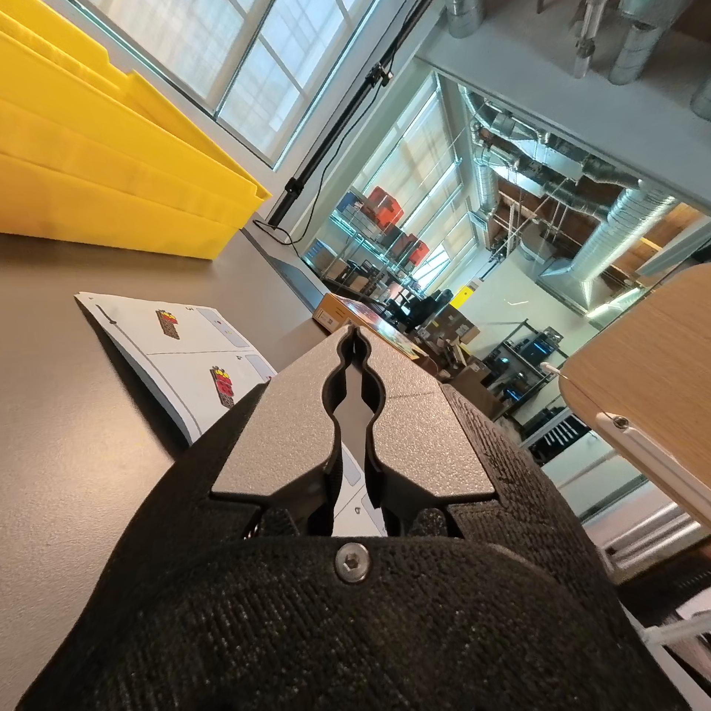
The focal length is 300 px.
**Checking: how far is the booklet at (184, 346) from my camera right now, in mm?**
201 mm

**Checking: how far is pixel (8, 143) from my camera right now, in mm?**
149 mm

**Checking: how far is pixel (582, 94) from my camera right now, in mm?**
2228 mm

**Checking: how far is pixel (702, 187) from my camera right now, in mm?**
1948 mm

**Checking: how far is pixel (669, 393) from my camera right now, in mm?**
298 mm

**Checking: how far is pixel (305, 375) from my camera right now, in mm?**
100 mm

